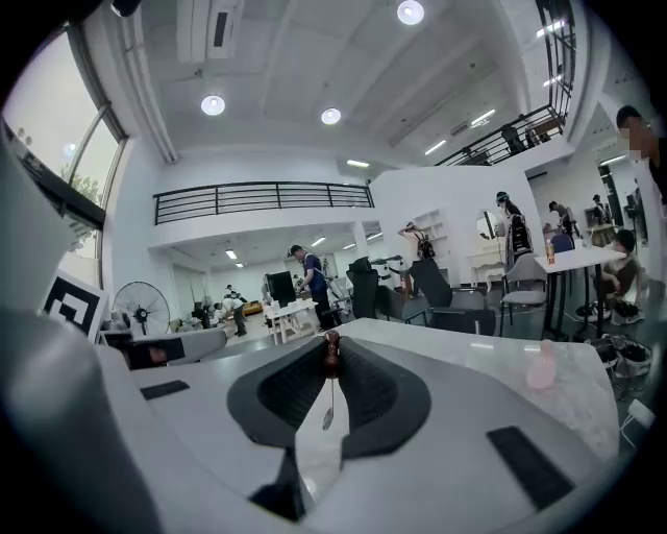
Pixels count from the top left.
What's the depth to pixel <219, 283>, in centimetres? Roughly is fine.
509 cm
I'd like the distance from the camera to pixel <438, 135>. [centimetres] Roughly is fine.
463 cm
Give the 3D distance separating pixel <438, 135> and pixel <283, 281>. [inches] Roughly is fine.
307 in
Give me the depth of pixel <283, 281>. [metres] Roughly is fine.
2.03 m
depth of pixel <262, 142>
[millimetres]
3531 mm
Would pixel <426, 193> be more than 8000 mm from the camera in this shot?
no
